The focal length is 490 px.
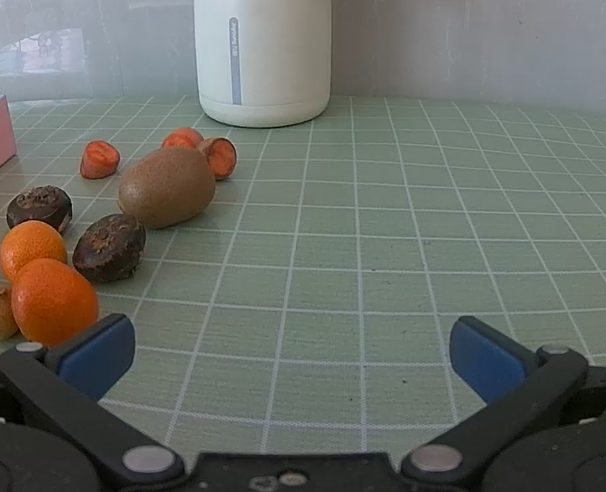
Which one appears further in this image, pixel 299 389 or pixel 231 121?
pixel 231 121

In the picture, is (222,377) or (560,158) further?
(560,158)

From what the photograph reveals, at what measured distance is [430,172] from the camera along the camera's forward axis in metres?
0.353

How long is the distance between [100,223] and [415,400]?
183mm

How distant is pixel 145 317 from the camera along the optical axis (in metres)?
0.227

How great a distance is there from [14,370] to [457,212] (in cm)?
28.3

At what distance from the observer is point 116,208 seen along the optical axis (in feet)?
1.027

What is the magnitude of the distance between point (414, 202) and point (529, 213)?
81 millimetres

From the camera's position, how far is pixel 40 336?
0.616 ft

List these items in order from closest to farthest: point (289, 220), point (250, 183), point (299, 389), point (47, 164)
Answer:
point (299, 389)
point (289, 220)
point (250, 183)
point (47, 164)

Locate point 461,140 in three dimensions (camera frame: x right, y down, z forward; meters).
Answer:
(0.139, -0.091, 0.405)

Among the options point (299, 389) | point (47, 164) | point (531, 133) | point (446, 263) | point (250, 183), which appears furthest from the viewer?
point (531, 133)

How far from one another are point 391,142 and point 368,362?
0.792ft

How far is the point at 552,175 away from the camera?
1.157 feet

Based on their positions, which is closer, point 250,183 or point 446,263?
point 446,263

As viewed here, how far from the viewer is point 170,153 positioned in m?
0.283

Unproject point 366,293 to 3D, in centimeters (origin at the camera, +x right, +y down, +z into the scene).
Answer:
(3.2, 2.4, 24.3)

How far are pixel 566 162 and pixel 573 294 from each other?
7.48 inches

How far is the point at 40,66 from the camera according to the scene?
0.533m

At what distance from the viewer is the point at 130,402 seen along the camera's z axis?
18.3 centimetres

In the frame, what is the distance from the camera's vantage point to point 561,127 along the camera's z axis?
44.3 centimetres

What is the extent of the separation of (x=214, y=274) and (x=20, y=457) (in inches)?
8.04

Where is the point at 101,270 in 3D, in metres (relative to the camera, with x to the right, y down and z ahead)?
(-0.102, 0.013, 0.233)
